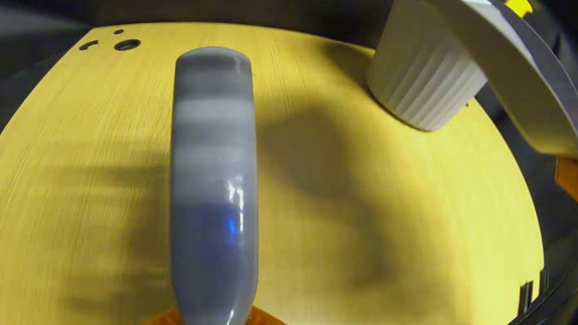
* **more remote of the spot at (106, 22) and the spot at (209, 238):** spot at (106, 22)
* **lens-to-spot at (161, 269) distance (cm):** 17.8
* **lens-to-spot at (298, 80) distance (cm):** 38.7
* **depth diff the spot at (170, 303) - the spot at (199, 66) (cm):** 5.1
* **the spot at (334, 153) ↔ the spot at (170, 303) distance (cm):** 24.6
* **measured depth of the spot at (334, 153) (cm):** 30.9
